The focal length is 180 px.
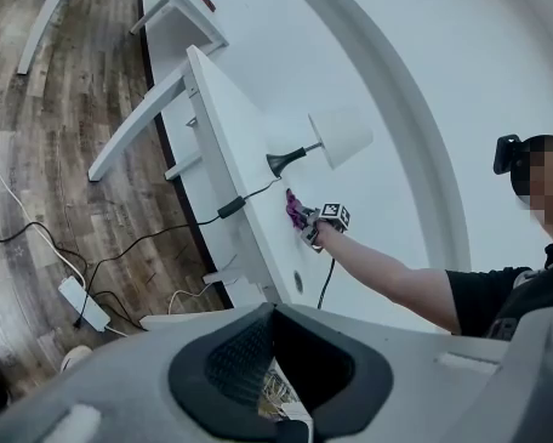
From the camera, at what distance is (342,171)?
85.1 centimetres

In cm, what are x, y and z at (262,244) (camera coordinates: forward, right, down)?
(38.8, -2.9, 4.9)

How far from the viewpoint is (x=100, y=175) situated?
61.4cm

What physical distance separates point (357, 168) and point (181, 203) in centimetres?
106.1

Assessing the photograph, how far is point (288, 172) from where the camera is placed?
0.915m

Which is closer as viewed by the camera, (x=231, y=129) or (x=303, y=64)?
(x=231, y=129)

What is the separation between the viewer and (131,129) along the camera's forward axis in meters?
0.486

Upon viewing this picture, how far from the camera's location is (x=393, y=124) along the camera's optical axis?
0.751 meters

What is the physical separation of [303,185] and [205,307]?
920mm

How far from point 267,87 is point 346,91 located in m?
0.421

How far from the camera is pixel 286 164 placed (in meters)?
0.645

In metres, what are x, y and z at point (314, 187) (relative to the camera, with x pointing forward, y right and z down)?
(0.896, 0.191, -0.169)

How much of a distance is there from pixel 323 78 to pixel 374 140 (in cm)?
41.8

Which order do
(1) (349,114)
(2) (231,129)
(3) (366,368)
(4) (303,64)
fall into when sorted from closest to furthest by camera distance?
(3) (366,368)
(2) (231,129)
(1) (349,114)
(4) (303,64)

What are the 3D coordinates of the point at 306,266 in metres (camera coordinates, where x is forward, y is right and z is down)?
(0.599, 0.099, 0.149)

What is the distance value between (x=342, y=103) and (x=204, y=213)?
98.7 centimetres

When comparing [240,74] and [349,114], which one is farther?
[240,74]

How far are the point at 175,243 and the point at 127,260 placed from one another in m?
0.307

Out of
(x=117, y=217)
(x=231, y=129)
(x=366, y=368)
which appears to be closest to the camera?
(x=366, y=368)

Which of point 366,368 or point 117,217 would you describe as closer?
point 366,368

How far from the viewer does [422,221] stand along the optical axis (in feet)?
2.564

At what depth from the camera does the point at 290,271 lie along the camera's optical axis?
44.8cm

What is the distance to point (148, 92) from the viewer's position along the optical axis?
1.005m
